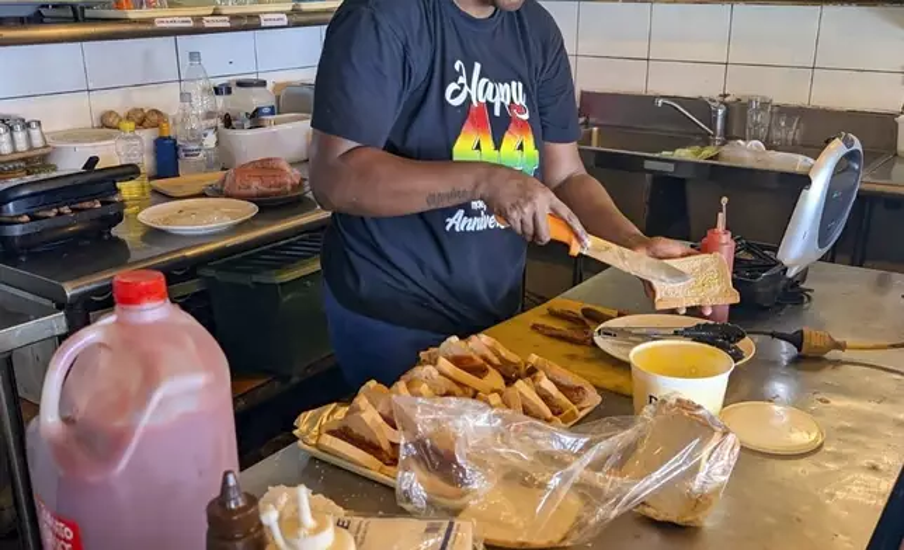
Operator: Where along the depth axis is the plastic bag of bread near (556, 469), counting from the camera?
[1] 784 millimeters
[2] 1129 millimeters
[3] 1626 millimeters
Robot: 3
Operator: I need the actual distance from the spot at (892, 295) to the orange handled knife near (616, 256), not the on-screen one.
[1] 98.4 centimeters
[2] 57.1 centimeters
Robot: 2
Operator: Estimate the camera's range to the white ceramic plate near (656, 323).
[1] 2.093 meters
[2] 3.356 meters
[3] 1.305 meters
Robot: 1
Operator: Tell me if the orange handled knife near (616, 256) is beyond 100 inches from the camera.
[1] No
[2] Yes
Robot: 1
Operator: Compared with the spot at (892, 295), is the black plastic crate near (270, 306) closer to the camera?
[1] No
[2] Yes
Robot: 1
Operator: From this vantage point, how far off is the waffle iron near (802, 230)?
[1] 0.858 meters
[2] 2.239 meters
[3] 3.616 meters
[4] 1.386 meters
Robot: 2
